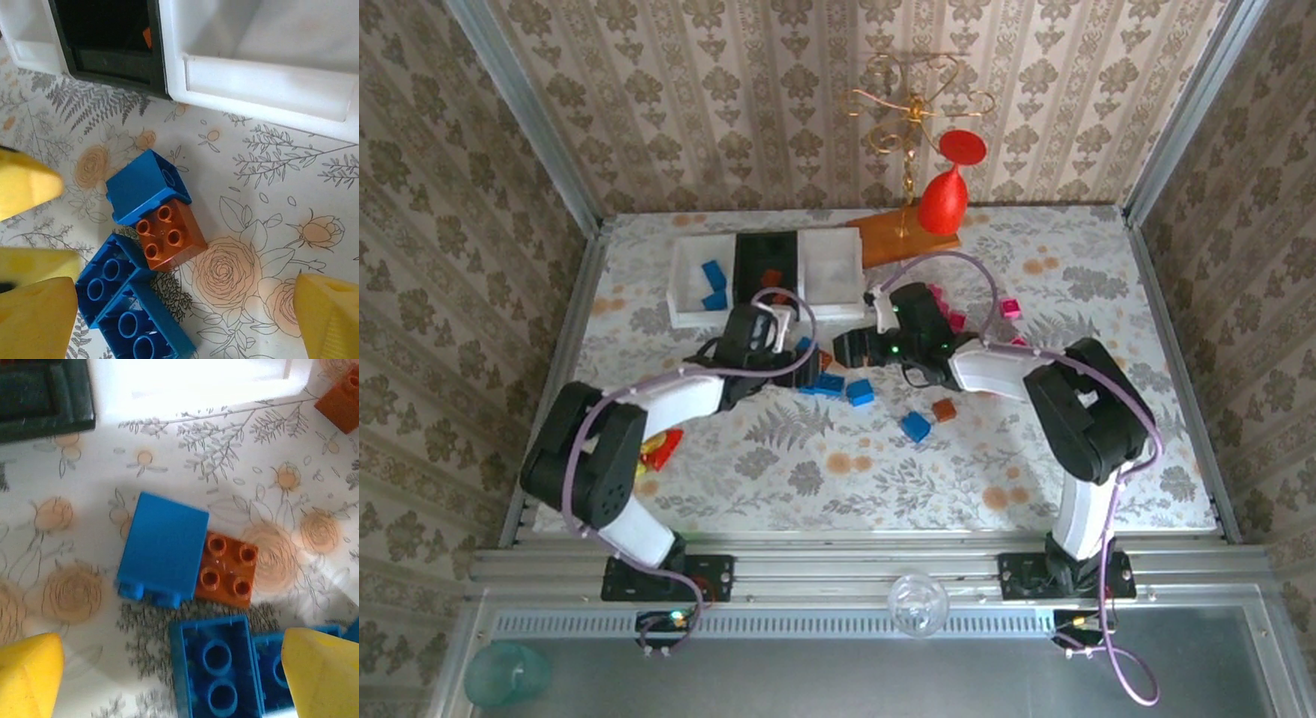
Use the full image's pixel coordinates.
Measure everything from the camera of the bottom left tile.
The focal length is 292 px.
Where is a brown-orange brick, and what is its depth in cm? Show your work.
Location: (226, 570)
Opposite edges: (221, 603), (234, 538)
Size in pixels = √((234 − 221)² + (603 − 538)²) = 66 px
Real size ≈ 3.1 cm
Depth = focal length × real size ÷ size in pixels = 292 × 3.1 ÷ 66 = 13.7 cm
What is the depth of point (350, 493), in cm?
19.1
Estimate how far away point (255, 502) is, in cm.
17.3
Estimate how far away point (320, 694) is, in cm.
7.2
